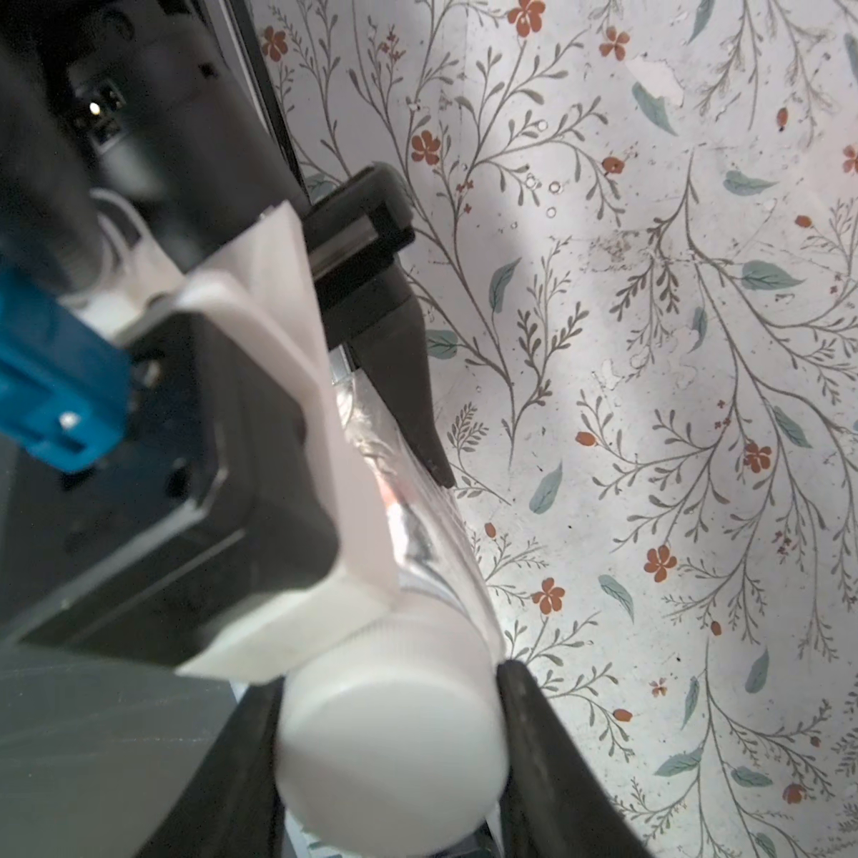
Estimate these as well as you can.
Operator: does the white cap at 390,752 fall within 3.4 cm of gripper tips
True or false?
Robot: true
